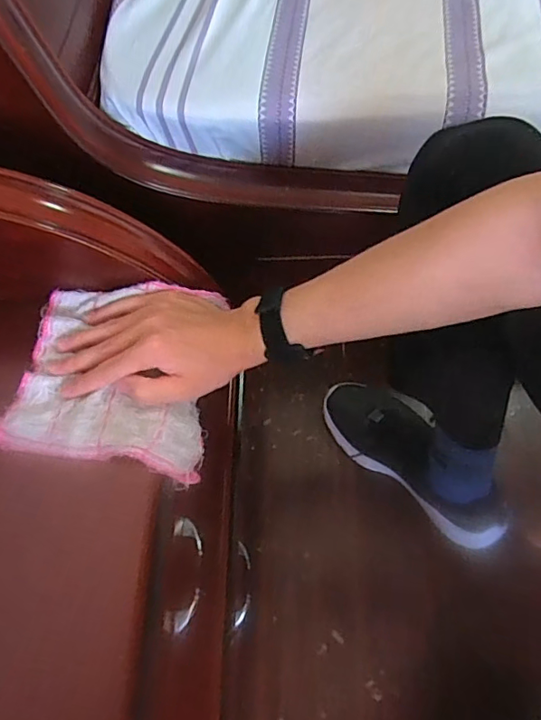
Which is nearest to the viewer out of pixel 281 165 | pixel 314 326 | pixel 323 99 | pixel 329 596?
pixel 314 326

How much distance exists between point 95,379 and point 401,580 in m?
0.524

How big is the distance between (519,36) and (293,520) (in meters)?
0.688

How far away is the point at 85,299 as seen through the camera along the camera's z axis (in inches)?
18.01

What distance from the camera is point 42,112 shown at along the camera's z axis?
482 mm

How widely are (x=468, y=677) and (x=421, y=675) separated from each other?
0.056m

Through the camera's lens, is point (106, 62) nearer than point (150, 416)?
No

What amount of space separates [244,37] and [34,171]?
0.303 metres

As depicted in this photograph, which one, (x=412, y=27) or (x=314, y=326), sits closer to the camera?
(x=314, y=326)

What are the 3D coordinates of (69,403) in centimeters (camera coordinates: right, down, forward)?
(-16.3, 3.1, 41.9)

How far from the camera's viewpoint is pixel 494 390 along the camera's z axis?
537 mm

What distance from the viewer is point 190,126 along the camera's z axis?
0.563 m

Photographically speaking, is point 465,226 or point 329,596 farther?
point 329,596

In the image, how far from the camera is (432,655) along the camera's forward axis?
676 millimetres

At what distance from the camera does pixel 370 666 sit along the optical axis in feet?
2.206

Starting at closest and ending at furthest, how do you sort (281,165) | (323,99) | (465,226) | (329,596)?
(465,226) → (323,99) → (281,165) → (329,596)

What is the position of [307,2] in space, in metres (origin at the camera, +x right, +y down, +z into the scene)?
(0.046, -0.459, 0.606)

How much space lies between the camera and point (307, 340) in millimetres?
409

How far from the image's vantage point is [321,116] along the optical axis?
0.545 metres

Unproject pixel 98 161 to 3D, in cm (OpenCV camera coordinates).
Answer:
(-18.7, -22.0, 53.6)

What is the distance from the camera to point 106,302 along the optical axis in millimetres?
454

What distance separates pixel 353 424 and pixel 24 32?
597 millimetres

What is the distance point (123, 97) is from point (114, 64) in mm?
58
